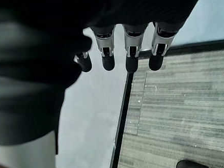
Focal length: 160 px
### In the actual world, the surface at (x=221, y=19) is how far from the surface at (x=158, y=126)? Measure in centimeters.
about 42.6cm

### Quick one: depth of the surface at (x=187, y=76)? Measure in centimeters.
about 61.4cm

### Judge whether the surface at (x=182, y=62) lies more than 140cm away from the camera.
no

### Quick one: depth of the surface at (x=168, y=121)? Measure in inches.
about 23.9in

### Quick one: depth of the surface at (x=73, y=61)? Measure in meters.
about 0.069m

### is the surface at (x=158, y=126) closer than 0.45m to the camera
no

